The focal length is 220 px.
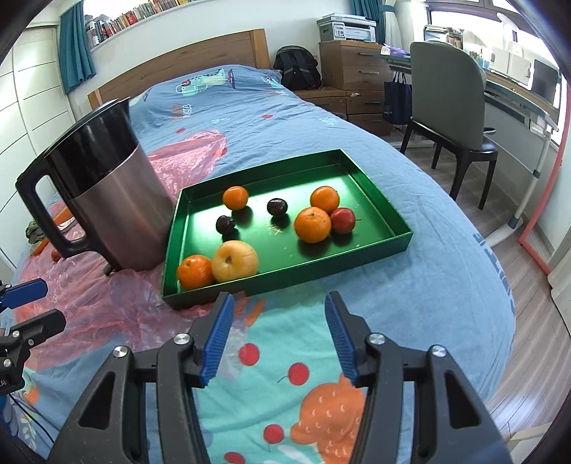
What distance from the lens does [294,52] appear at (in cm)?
126.1

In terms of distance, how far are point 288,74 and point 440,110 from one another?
1.131 m

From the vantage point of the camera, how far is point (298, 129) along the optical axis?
544mm

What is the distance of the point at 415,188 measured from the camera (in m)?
0.300

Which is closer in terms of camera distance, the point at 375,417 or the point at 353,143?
the point at 375,417

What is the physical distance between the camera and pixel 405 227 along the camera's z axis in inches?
9.09

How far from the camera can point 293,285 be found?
238mm

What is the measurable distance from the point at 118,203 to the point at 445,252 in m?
0.408

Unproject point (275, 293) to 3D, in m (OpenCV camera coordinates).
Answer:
(-0.004, 0.058, 0.235)

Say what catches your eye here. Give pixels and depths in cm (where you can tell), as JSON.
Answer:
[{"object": "yellow apple", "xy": [235, 261], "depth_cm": 22.1}, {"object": "chair", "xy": [450, 107]}, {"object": "small red fruit", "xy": [343, 220], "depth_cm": 25.6}, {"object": "green tray", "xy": [321, 271], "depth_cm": 23.2}]

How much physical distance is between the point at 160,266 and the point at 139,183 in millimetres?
120

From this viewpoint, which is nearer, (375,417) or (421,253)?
(375,417)

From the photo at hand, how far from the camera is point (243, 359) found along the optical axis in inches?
7.24

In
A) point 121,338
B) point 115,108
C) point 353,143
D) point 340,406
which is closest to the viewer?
point 340,406

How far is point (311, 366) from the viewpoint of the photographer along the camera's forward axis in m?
0.173

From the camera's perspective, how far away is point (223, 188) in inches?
14.79

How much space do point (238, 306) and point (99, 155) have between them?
0.771 feet

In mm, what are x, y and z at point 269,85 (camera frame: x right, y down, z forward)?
(-59, -948, 1114)
